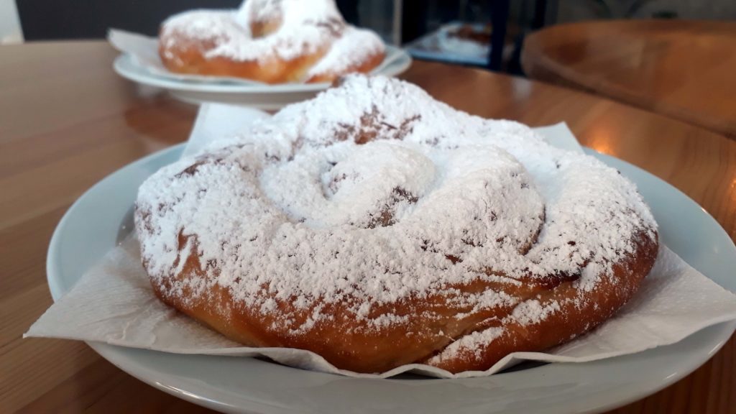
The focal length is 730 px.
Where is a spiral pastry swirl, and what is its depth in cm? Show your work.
Pixel: (393, 233)
Endpoints: (135, 223), (654, 244)
Size in the image = sqrt((654 - 135)**2 + (244 - 223)**2) = 519 px
Physical size ~ 16.4 cm
Depth = focal length * physical size / size in the image = 730 * 16.4 / 519 = 23.1 cm
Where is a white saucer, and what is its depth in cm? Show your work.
Pixel: (238, 87)
Endpoints: (121, 76), (410, 62)
Size in the image = sqrt((410 - 121)**2 + (76 - 62)**2) = 289 px
Physical size ~ 17.0 cm
Depth = focal length * physical size / size in the image = 730 * 17.0 / 289 = 42.9 cm
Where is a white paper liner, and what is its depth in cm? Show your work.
Pixel: (156, 66)
Endpoints: (108, 39), (399, 57)
Size in the image = sqrt((399 - 108)**2 + (57 - 39)**2) = 292 px
Physical size ~ 20.0 cm
Depth = focal length * physical size / size in the image = 730 * 20.0 / 292 = 50.0 cm
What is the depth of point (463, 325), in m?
0.215
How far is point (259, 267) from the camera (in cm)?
21.8
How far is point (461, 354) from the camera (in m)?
0.211
